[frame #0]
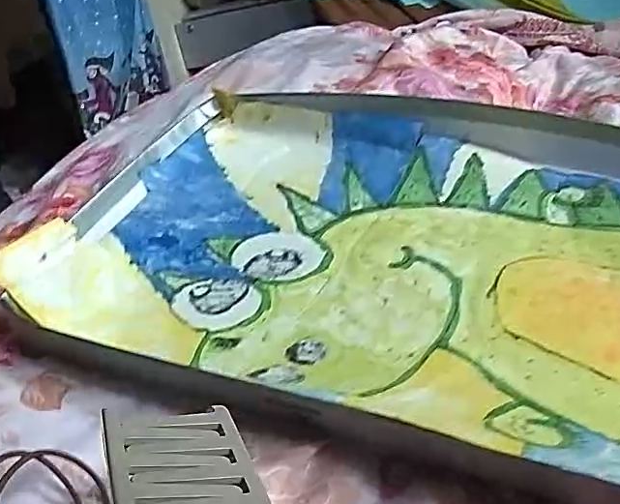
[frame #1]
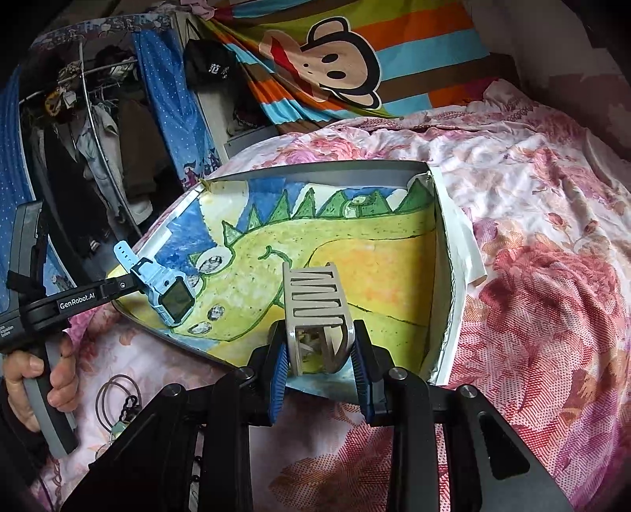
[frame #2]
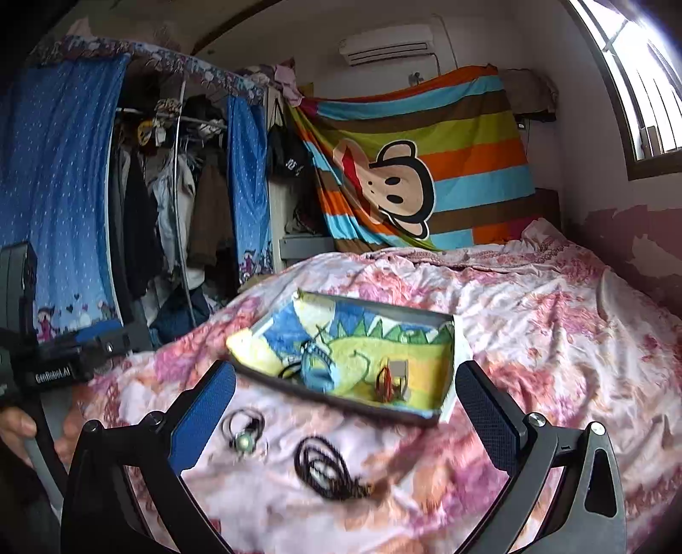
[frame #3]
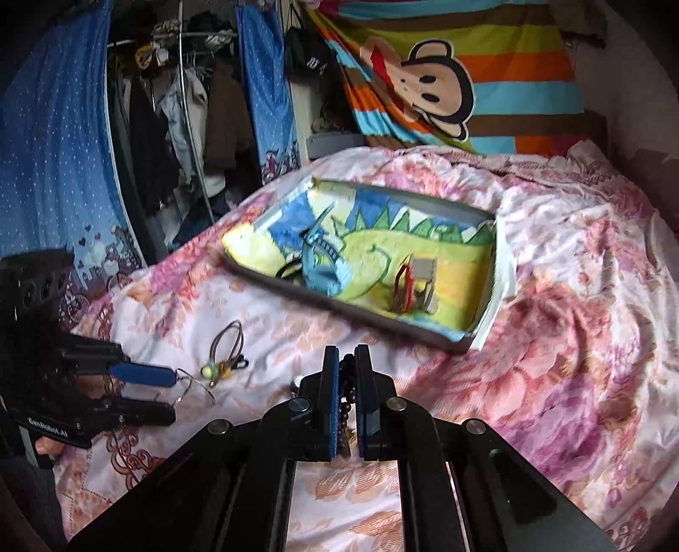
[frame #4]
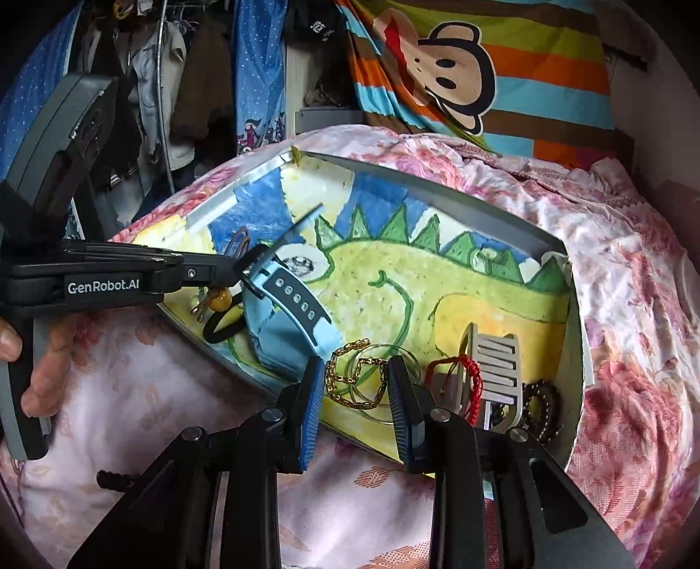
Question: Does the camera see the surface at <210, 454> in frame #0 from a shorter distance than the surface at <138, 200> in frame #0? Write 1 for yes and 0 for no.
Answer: 1

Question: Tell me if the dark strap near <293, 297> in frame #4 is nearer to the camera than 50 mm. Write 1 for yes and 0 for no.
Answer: 0

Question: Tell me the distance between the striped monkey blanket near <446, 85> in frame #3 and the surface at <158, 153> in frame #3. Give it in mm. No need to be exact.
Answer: 1502

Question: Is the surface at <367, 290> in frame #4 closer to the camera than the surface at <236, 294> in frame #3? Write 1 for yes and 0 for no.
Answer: 1

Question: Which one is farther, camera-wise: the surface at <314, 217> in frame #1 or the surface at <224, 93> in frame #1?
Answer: surface at <224, 93> in frame #1

